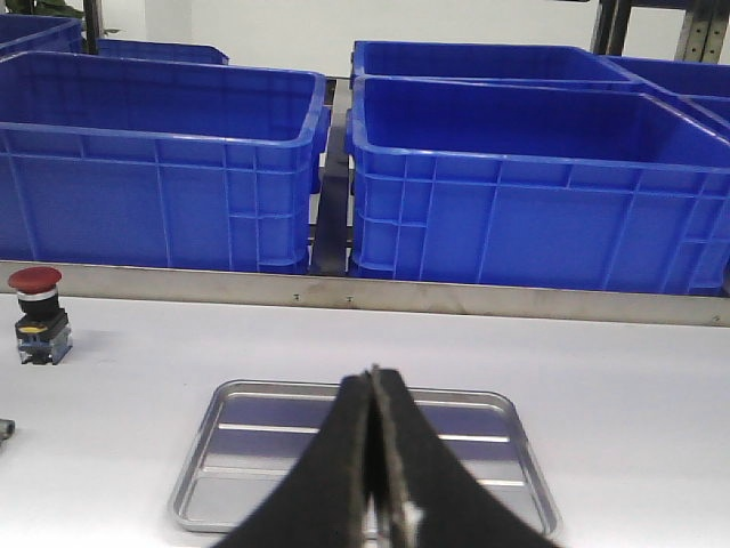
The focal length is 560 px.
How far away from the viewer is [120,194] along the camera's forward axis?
1.775 ft

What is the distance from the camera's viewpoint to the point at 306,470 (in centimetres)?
7.9

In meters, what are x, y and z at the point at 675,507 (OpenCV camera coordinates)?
(0.198, 0.159, 0.365)

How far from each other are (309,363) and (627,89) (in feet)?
1.966

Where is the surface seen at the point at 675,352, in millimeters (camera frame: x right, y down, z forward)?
(298, 87, 549)

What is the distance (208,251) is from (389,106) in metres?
0.344

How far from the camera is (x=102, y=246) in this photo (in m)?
0.570

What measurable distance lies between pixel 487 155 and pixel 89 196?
38.3 cm

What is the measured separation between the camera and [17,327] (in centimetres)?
44.8

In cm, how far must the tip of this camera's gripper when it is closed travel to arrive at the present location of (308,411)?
32.4

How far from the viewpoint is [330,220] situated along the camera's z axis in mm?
683

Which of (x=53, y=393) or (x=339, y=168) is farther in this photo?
(x=339, y=168)

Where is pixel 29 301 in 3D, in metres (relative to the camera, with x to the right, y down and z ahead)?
(-0.269, 0.031, 0.446)

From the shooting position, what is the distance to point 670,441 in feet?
1.395

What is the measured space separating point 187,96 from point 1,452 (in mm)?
530

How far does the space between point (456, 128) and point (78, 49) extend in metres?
0.667

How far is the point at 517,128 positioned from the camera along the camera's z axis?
786 millimetres

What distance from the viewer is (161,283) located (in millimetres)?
579

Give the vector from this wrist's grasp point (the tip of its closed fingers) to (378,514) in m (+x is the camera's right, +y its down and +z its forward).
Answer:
(0.001, 0.013, -0.017)

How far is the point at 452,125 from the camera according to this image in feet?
2.572

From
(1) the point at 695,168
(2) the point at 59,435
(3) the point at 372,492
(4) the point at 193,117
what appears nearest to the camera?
(3) the point at 372,492

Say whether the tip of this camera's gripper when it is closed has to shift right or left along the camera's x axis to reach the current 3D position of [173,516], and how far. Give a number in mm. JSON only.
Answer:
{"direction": "left", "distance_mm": 114}

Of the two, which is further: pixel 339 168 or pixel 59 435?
pixel 339 168

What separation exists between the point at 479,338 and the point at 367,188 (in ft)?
0.598

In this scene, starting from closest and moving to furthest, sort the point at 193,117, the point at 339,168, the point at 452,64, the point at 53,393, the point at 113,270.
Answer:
the point at 53,393, the point at 113,270, the point at 193,117, the point at 339,168, the point at 452,64

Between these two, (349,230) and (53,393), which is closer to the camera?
(53,393)

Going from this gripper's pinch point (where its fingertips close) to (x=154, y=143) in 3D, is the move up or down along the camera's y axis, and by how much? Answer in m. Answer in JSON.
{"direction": "up", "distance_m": 0.140}
